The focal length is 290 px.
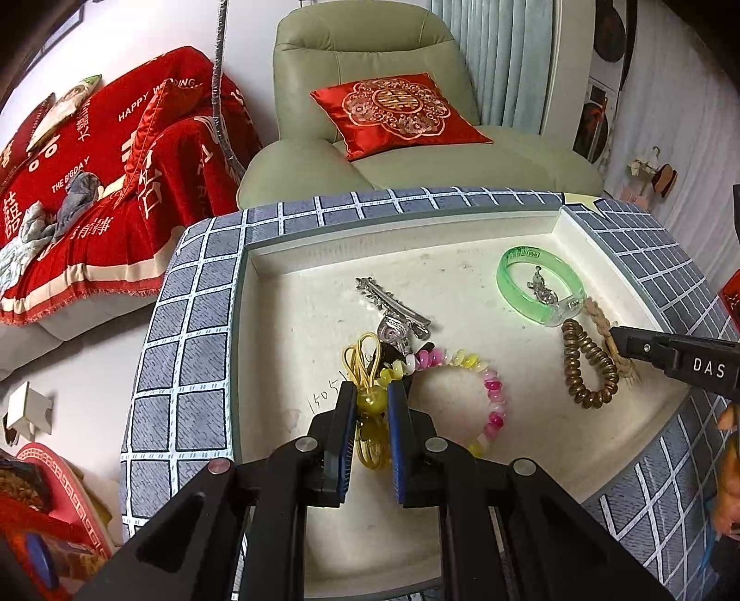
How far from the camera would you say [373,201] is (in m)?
0.280

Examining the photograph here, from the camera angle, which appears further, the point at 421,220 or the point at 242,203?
the point at 242,203

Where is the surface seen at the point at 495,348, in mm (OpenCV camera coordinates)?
(76, 20, 165)

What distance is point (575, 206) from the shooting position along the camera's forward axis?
302 millimetres

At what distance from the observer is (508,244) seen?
231 millimetres

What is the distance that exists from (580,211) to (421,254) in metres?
0.270

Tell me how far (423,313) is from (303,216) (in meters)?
0.164

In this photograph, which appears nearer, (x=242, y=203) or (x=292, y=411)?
(x=292, y=411)

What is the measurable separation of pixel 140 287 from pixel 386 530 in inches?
33.79

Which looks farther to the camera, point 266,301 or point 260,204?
point 260,204

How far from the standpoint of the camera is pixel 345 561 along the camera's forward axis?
0.096 m

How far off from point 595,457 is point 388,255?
8.15 inches

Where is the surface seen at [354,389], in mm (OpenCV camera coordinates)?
(-7, 29, 111)

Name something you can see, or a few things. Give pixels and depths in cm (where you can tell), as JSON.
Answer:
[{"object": "green bangle", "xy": [511, 264]}, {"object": "bronze coiled spiral band", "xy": [590, 365]}, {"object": "round amber-yellow bead", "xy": [370, 400], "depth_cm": 11.6}, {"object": "long silver hair clip", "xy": [393, 305], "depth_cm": 18.1}, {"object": "shallow cream tray", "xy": [463, 222], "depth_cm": 21.6}, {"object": "small silver charm", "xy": [540, 288], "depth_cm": 19.0}]

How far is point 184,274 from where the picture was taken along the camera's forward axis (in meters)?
0.215

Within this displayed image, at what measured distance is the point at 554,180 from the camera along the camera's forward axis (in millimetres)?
556

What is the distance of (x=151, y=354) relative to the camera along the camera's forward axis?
162 millimetres

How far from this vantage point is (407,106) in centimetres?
63.6
